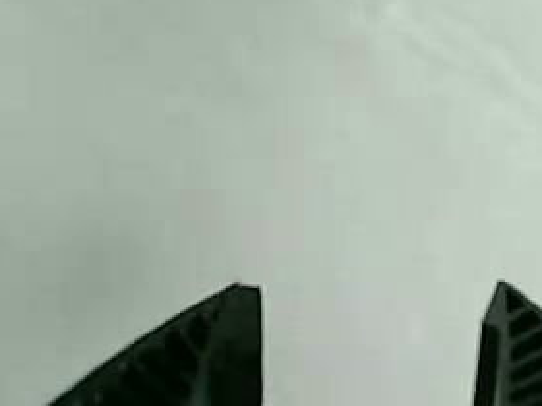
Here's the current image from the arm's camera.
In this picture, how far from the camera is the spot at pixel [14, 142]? About 22.5 cm from the camera.
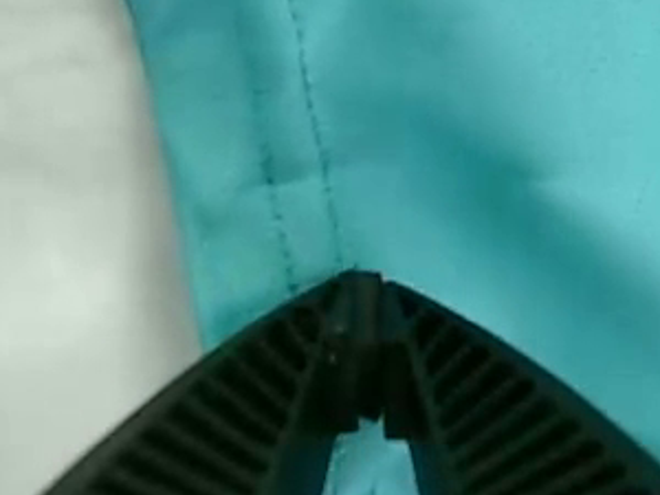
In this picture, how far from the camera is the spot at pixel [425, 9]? About 12.1 cm from the camera.
